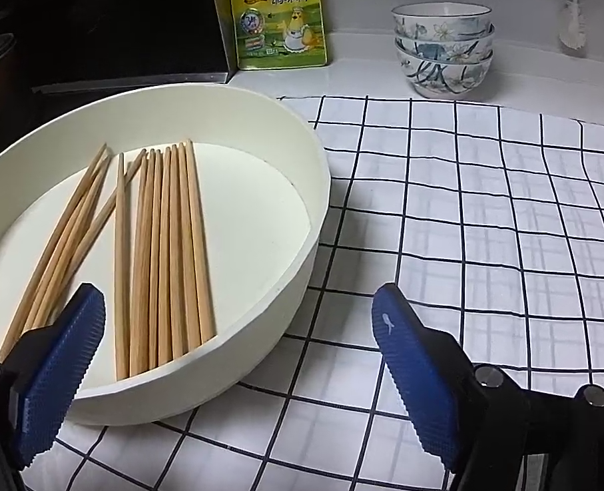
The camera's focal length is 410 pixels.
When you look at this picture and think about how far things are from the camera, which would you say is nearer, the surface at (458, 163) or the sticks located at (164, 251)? The sticks located at (164, 251)
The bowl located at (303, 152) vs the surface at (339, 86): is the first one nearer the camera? Yes
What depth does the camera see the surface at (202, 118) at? Approximately 13.4 inches
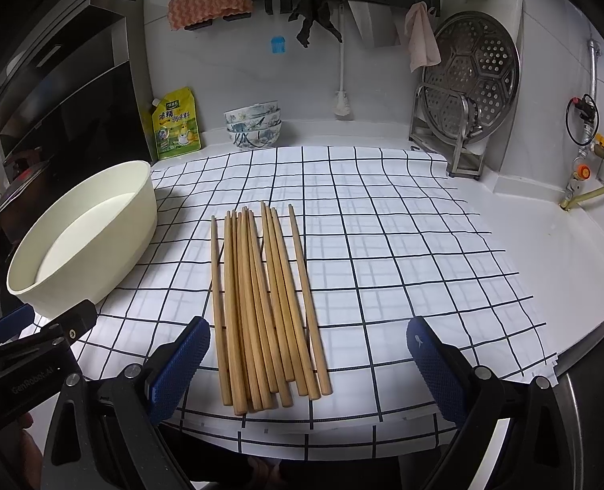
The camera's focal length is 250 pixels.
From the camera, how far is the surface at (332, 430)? Approximately 5.1 inches
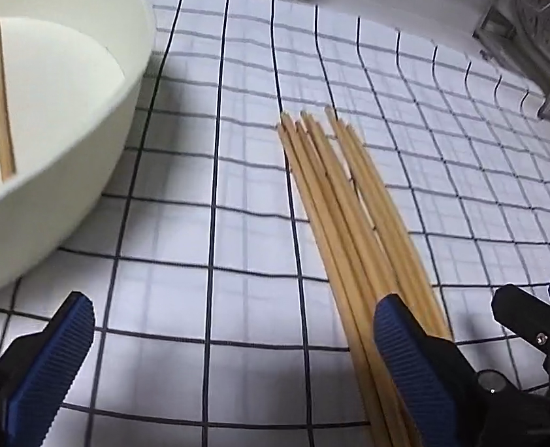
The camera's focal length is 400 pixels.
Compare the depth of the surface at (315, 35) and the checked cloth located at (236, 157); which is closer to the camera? The checked cloth located at (236, 157)
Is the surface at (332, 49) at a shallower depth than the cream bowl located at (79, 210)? No
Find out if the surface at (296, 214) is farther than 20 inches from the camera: No
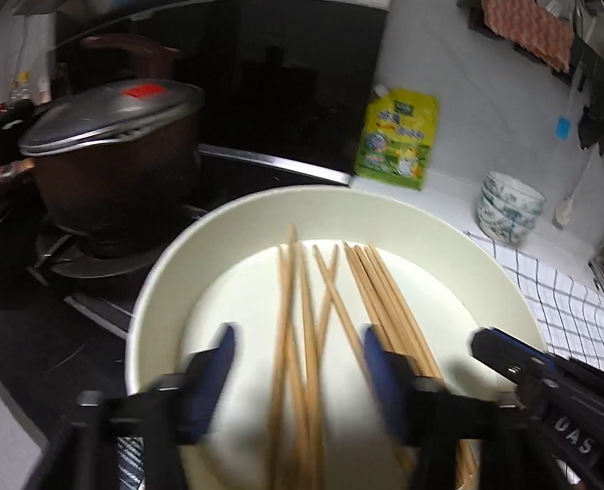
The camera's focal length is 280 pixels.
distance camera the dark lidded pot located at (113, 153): Approximately 6.4 inches
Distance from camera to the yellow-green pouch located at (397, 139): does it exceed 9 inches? Yes
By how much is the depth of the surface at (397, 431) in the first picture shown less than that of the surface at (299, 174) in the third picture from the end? 7.7 inches
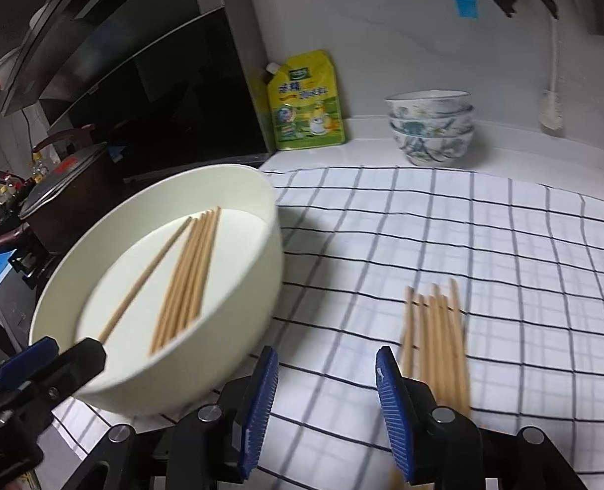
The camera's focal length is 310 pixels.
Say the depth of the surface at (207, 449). Approximately 2.4 inches
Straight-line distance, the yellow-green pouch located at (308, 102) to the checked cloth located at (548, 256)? Approximately 17.2 inches
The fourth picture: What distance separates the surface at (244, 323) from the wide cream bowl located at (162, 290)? Approximately 2.8 inches
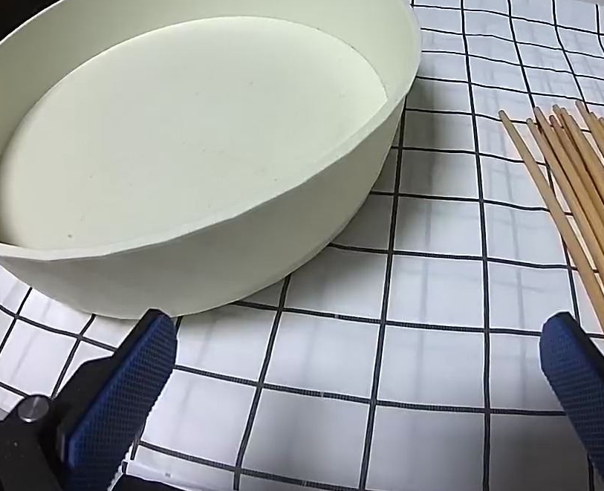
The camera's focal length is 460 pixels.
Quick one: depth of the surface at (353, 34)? Approximately 11.4 inches
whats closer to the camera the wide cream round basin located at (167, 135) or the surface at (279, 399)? The surface at (279, 399)
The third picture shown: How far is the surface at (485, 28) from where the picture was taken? Approximately 21.9 inches
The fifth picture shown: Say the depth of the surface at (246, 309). Approximately 7.7 inches
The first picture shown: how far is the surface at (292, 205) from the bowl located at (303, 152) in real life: Approximately 1.6 inches
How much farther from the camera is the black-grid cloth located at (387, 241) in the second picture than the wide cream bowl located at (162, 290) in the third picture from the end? 4.4 inches
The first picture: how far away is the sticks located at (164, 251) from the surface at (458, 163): Approximately 10.3 inches
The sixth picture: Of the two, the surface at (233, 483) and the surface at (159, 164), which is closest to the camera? The surface at (233, 483)
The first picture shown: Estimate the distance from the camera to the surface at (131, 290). Approximately 9.7 inches
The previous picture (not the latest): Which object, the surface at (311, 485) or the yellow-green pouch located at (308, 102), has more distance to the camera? The yellow-green pouch located at (308, 102)
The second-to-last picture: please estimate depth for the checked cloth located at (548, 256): Approximately 8.9 inches
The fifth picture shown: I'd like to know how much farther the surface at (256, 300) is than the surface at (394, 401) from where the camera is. Approximately 4.9 inches
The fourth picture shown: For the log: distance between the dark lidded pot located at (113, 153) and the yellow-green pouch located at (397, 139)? Approximately 16.9 inches
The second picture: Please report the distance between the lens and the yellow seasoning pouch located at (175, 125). Approximately 20.2 inches
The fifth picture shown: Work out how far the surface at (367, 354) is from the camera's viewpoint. Approximately 8.1 inches
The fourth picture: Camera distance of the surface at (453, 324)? Approximately 8.9 inches
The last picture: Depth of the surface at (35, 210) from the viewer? Approximately 9.1 inches
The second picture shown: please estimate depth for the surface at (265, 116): Approximately 16.7 inches
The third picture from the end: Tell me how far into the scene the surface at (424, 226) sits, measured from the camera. Approximately 10.2 inches
